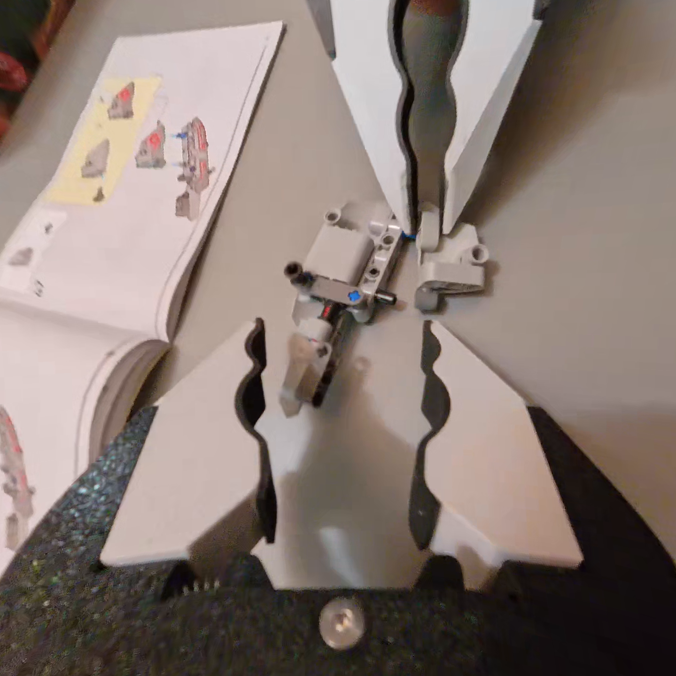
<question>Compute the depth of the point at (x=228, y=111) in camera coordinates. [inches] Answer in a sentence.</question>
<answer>The range from the camera to the point at (x=228, y=111) is 8.8 inches.</answer>
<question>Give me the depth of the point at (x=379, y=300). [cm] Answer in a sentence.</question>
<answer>Seen from the camera, the point at (x=379, y=300) lies at a depth of 15.6 centimeters.</answer>
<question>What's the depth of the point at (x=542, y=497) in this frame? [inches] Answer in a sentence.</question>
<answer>The point at (x=542, y=497) appears at a camera distance of 2.7 inches.</answer>
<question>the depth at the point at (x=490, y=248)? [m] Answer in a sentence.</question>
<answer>The camera sees the point at (x=490, y=248) at a depth of 0.157 meters.</answer>
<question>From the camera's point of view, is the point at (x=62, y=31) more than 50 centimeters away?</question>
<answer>nope</answer>
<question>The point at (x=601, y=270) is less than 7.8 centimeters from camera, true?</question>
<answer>nope</answer>
